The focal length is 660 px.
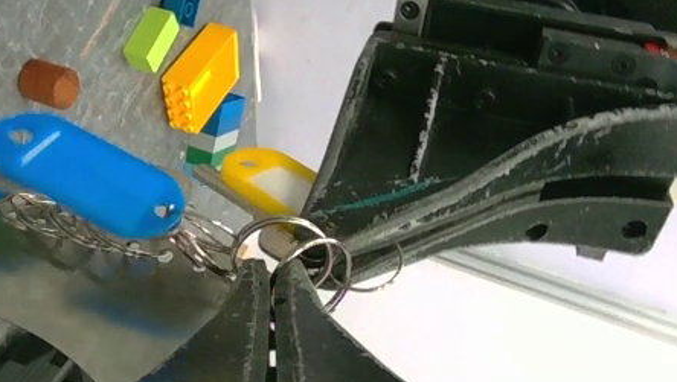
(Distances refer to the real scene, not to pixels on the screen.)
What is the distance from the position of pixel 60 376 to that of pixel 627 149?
1.437ft

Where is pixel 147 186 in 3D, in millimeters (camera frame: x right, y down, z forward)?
(-43, -1, 146)

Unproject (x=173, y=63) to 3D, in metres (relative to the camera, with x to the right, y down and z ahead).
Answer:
(-0.161, -0.124, 0.625)

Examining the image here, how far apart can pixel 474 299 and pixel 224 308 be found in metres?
0.959

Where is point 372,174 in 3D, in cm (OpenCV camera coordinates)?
(0.9, -0.4, 17.5)

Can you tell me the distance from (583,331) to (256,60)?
62.5cm

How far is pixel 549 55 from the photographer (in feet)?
0.652

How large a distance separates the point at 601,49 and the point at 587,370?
0.882 metres

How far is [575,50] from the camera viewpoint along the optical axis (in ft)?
0.645

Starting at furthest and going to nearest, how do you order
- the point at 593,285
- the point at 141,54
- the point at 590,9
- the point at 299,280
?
the point at 593,285
the point at 141,54
the point at 590,9
the point at 299,280

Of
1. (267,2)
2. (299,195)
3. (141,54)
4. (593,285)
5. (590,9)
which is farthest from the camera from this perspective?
(593,285)

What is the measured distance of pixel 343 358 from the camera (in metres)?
0.089

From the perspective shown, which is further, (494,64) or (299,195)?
(494,64)

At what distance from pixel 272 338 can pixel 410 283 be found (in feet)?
3.125

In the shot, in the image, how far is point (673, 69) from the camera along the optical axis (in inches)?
7.65

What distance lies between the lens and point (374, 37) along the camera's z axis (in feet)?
0.674

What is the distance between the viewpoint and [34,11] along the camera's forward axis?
42.0 cm

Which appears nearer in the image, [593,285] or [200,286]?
[200,286]

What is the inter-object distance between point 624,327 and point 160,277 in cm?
100.4

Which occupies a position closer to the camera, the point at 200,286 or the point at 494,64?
the point at 200,286

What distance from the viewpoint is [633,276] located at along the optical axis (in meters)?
0.981

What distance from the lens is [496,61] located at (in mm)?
199

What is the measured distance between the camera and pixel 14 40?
40.9 cm
